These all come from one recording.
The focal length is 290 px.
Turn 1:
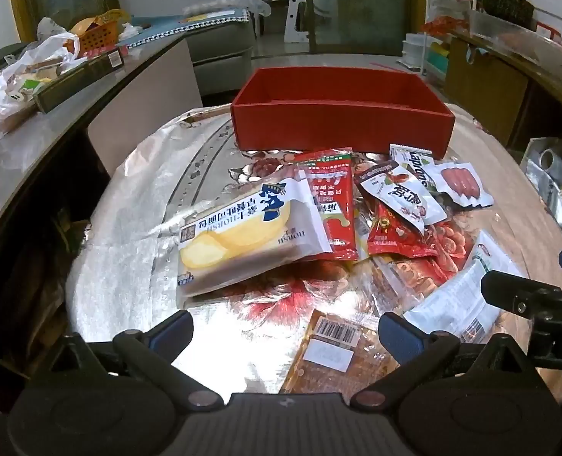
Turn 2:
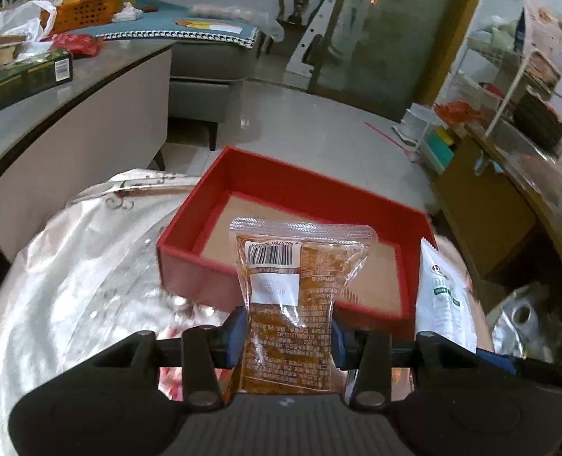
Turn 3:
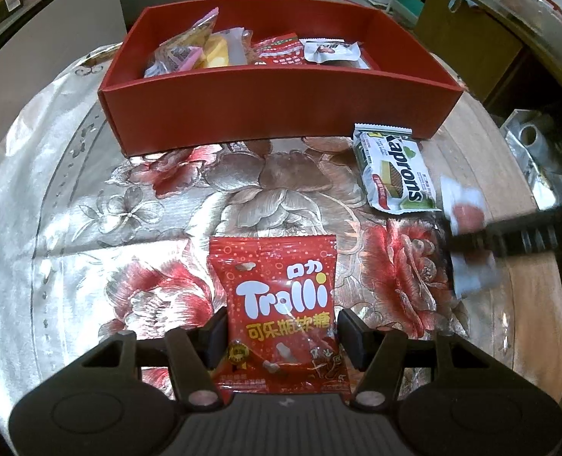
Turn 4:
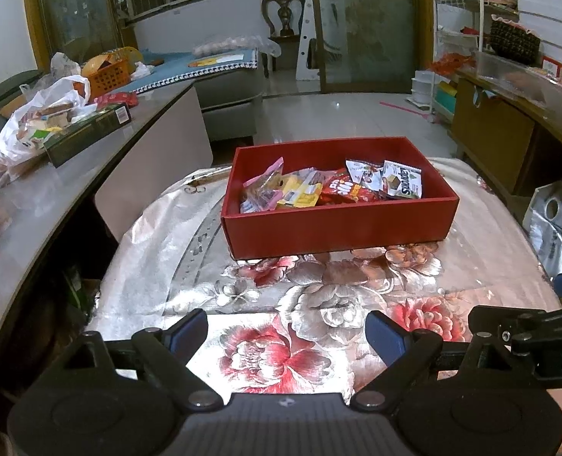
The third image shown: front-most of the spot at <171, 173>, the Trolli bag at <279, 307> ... the Trolli bag at <279, 307>
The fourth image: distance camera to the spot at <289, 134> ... 1294 mm
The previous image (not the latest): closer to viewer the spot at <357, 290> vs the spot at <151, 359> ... the spot at <151, 359>
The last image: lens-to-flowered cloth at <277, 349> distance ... 258 mm
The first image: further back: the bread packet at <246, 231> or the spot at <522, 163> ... the spot at <522, 163>
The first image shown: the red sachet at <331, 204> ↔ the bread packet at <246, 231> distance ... 73 mm
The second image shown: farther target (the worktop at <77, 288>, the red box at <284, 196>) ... the red box
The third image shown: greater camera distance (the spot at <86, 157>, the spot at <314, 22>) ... the spot at <314, 22>
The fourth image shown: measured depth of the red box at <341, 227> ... 316 mm
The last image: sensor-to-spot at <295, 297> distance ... 300 mm
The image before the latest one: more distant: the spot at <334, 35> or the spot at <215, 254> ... the spot at <334, 35>
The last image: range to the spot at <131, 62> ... 990 mm
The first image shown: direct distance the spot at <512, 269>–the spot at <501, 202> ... 115 mm
